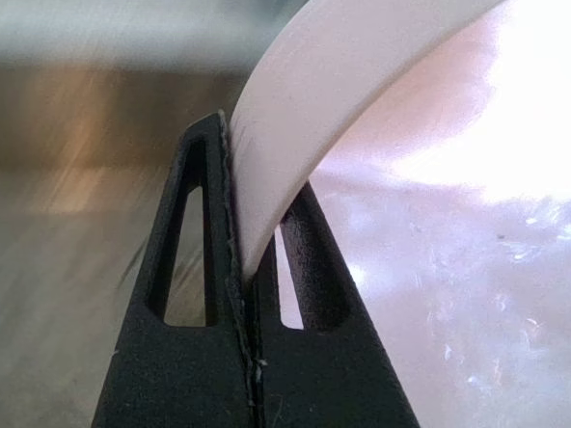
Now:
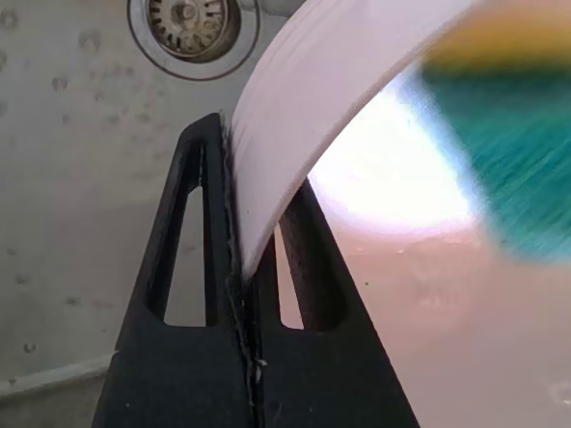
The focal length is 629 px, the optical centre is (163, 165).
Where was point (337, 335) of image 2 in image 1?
on the gripper
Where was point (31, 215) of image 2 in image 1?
out of view
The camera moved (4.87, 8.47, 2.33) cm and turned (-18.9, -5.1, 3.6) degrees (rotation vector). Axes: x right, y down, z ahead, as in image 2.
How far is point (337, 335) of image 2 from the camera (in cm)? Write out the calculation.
In image 1: it moves with the camera, so can't triangulate
Depth ≈ 8.4 cm
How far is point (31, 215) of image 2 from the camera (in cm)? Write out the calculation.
In image 1: out of view, so can't triangulate
Depth ≈ 48.4 cm
